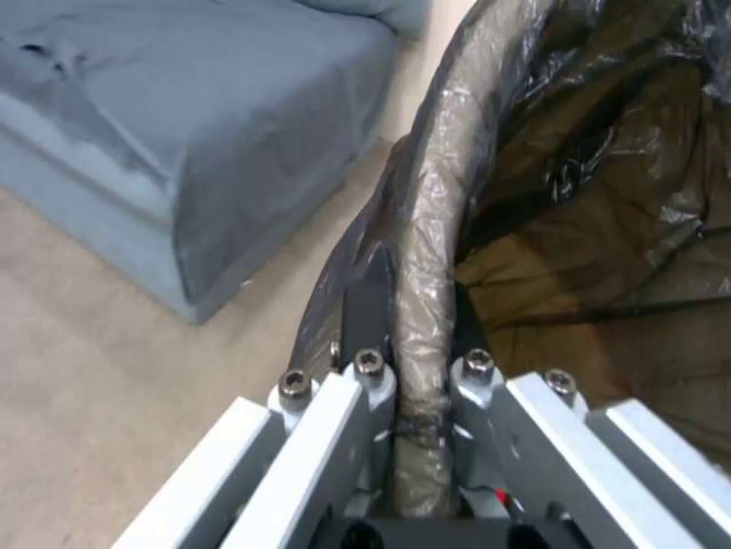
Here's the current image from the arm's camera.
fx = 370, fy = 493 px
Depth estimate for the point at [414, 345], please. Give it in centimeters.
10.6
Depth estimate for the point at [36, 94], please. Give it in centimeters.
56.4
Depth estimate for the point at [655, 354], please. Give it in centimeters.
21.4
